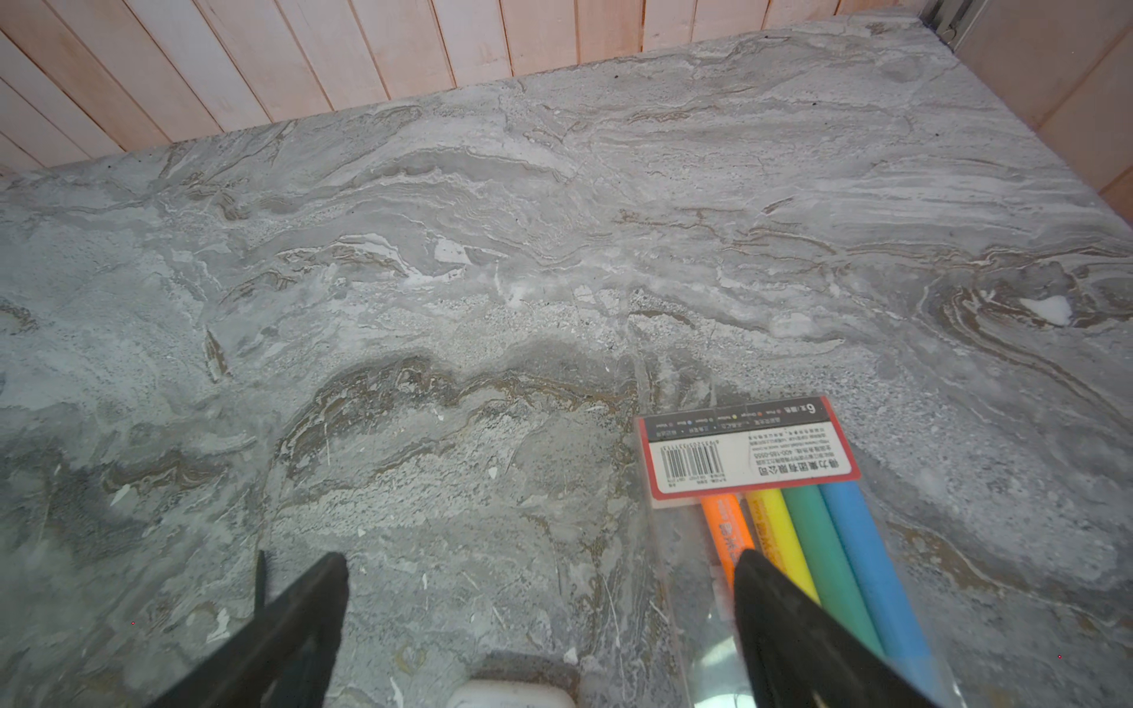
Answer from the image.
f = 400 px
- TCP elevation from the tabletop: 11 cm.
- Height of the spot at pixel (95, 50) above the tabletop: 8 cm.
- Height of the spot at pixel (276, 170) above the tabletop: 0 cm.
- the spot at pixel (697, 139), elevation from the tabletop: 0 cm.
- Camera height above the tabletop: 21 cm.
